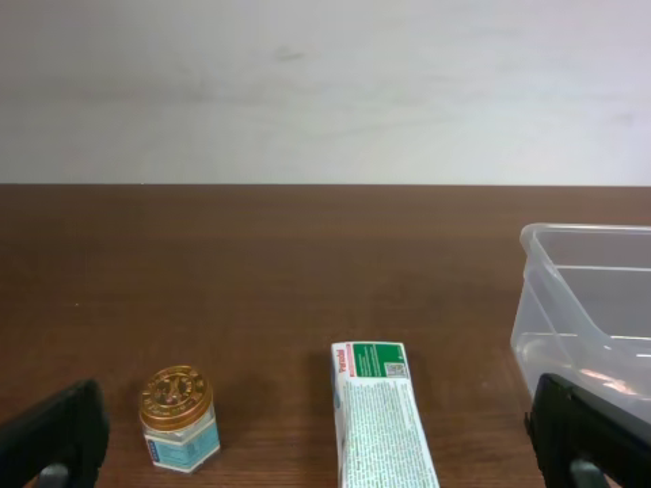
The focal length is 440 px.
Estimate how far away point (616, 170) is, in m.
0.620
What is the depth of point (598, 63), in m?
0.548
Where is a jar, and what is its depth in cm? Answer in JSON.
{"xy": [178, 415], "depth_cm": 23.7}
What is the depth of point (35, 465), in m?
0.072
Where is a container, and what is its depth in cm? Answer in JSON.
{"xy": [636, 319], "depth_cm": 34.2}
